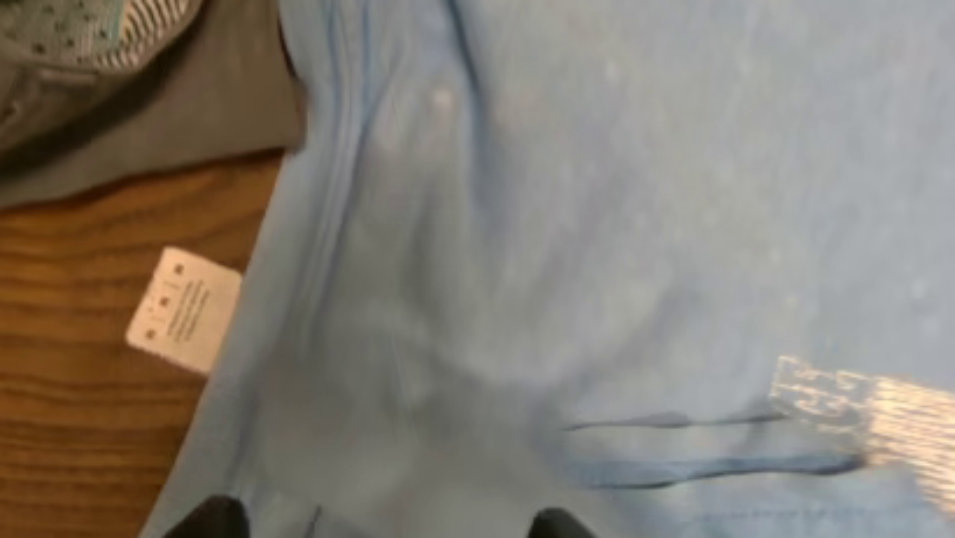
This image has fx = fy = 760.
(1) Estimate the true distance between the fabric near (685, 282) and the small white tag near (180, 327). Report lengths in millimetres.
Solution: 128 mm
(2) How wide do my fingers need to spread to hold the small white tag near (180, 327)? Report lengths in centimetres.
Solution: 2.3 cm
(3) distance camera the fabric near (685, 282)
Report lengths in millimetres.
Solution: 191 mm
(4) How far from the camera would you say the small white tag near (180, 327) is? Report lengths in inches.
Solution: 7.5 in
